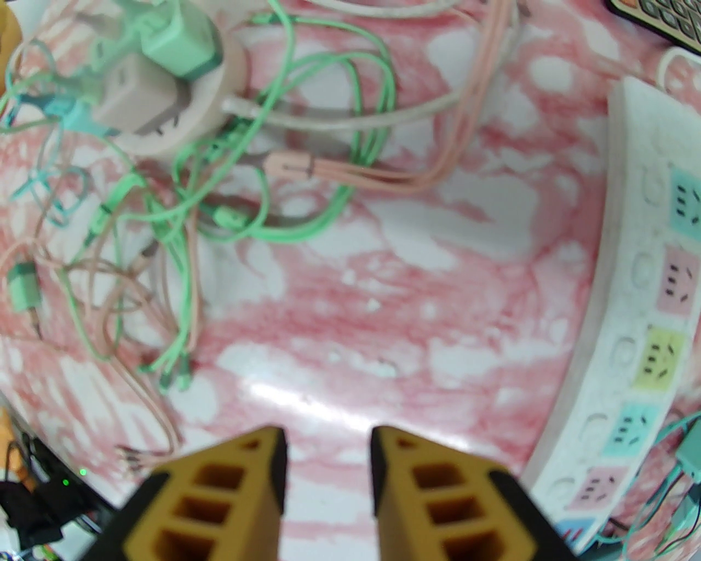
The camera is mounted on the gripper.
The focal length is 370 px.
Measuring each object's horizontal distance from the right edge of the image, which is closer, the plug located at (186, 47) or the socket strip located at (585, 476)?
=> the socket strip
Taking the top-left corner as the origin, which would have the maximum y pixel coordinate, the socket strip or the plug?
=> the socket strip
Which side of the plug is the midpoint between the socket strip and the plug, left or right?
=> right
